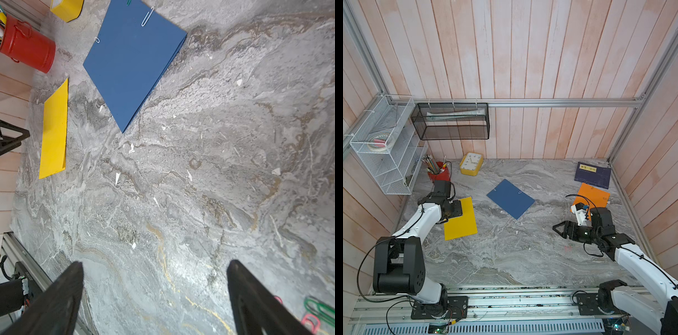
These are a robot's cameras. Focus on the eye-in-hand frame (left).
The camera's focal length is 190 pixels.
[request] wrist camera: gripper needs up or down to point at the green clip at <331, 315>?
[reply] Down
[request] Suppose you drive the end effector forward by 2.2 cm. Would you still come up short of the red clip at <313, 321>?
[reply] No
[request] Camera view: the red clip at <313, 321> left or right of the gripper?
[reply] Right
[request] How far ahead, along the approach direction, is the green clip at <331, 315> from the gripper fingers? Round it.
[reply] 1 cm
